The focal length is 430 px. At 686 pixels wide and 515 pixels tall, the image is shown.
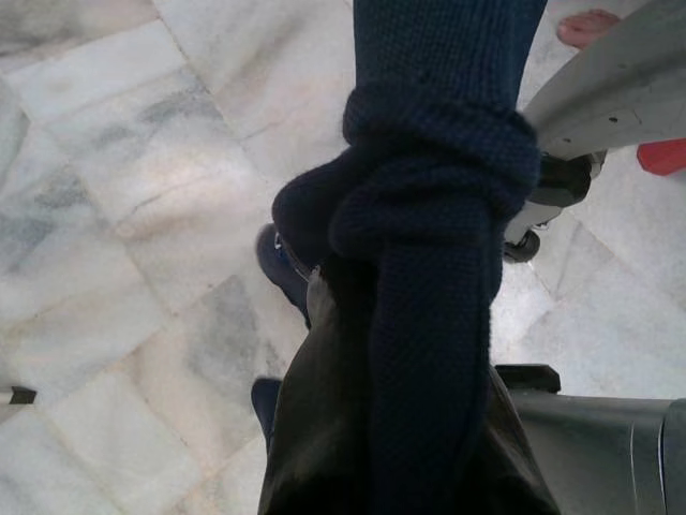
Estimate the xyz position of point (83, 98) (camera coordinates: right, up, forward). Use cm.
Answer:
(-49.5, 30.0, 79.2)

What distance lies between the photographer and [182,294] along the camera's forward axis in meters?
0.742

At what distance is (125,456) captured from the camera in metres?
0.701

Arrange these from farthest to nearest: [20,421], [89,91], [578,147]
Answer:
[89,91] > [20,421] > [578,147]

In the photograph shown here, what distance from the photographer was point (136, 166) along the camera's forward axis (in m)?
0.774

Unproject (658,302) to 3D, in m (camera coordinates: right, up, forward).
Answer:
(0.569, -0.080, 0.777)

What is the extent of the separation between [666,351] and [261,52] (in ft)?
3.032

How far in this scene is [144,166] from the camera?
2.540 ft

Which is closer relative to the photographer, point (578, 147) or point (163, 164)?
point (578, 147)

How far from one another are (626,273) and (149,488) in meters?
0.911

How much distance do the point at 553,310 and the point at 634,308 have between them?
152 mm

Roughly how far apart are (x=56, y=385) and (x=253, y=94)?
61.6 centimetres

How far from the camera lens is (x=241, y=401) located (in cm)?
71.7

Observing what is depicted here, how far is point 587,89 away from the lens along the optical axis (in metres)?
0.304

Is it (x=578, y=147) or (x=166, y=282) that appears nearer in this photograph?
(x=578, y=147)

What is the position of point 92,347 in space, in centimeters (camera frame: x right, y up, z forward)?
(-43.6, -15.2, 72.6)

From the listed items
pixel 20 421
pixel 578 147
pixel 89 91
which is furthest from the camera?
pixel 89 91

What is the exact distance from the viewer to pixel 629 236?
792 mm

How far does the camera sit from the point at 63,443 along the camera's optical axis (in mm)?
702

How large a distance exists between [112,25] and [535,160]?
989 millimetres

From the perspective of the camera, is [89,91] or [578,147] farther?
[89,91]

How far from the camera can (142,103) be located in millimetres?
791

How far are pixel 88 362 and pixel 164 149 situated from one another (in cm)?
39.5
